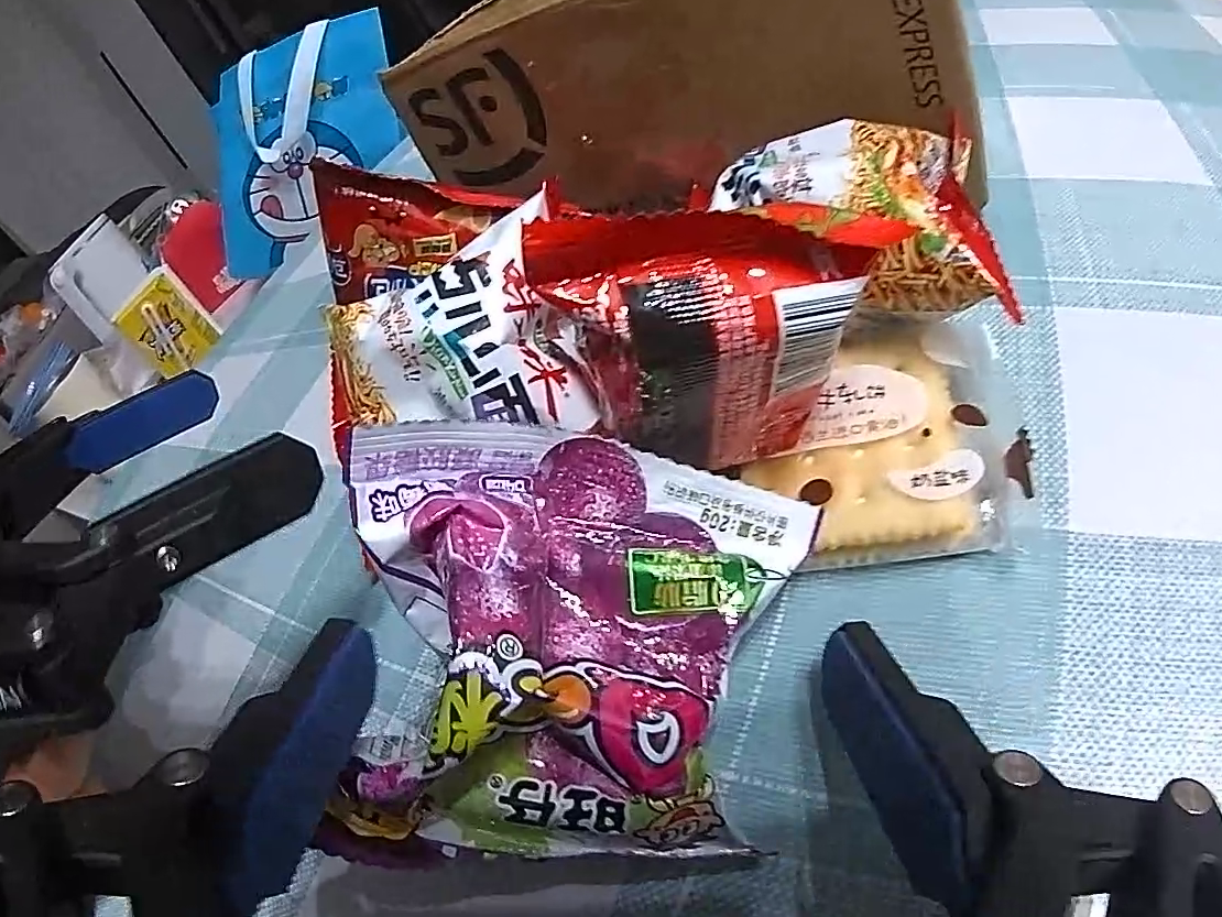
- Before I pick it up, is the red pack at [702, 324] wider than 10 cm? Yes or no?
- No.
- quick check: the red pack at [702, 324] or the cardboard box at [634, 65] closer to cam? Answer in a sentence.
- In the comparison between the red pack at [702, 324] and the cardboard box at [634, 65], the closer to the camera is the red pack.
